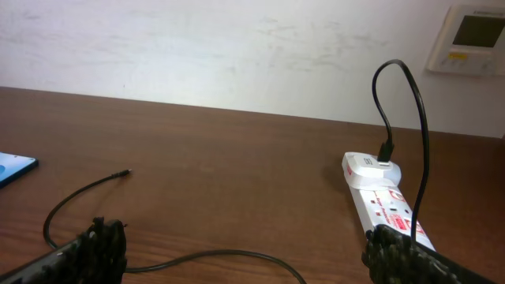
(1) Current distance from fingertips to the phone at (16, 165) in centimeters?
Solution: 43.9
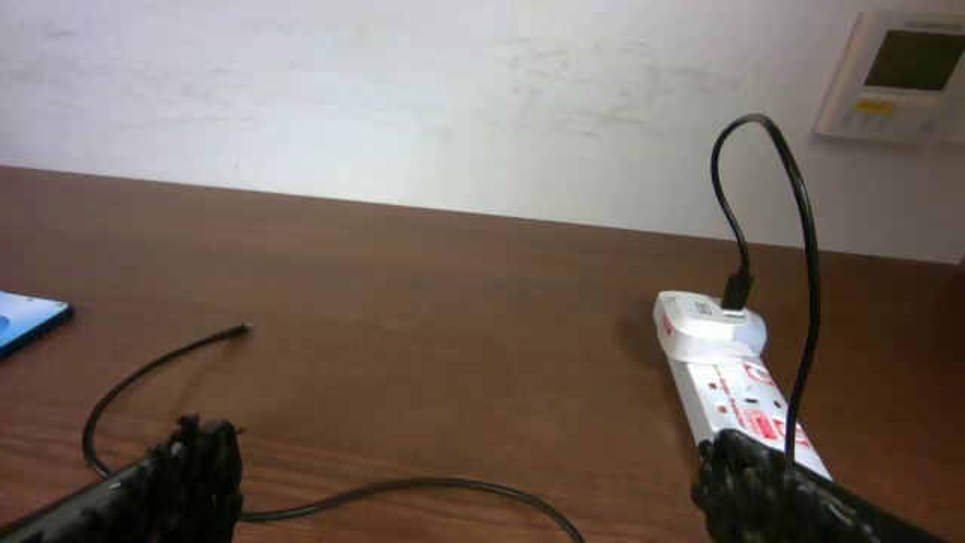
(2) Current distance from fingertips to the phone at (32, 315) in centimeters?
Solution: 43.9
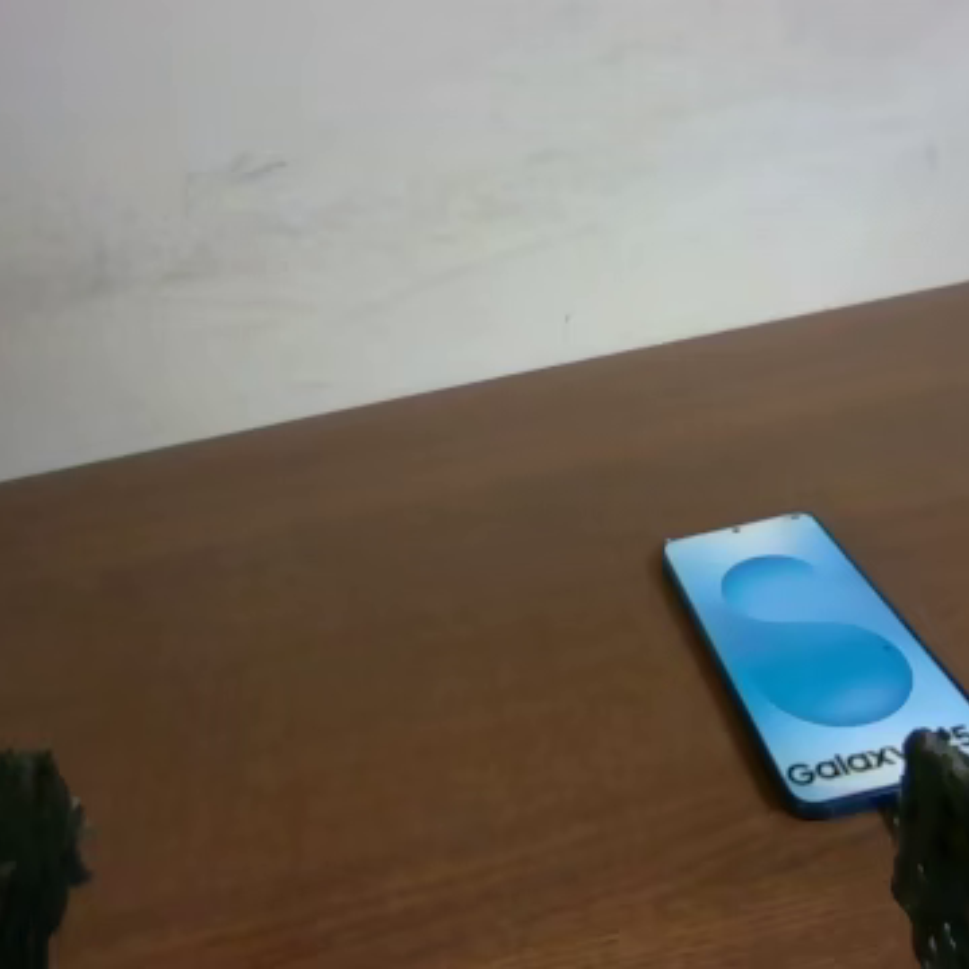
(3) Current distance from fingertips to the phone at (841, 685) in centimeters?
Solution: 26.3
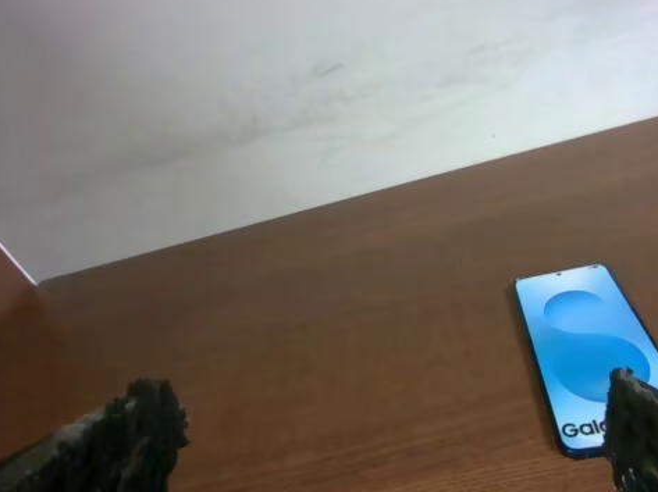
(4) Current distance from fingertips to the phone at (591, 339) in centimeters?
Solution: 25.1
